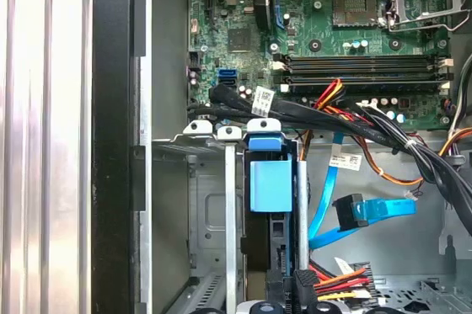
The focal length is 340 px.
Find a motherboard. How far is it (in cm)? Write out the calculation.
Position in the image: (285, 22)
Edges: (190, 40), (447, 40)
Size in pixels = 447 - 190 = 257 px
Actual size ≈ 24.3 cm
Depth = focal length * actual size / size in pixels = 340 * 24.3 / 257 = 32.1 cm
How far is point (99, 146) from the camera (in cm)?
15.8
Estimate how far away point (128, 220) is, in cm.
15.7
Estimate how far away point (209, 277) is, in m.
0.303
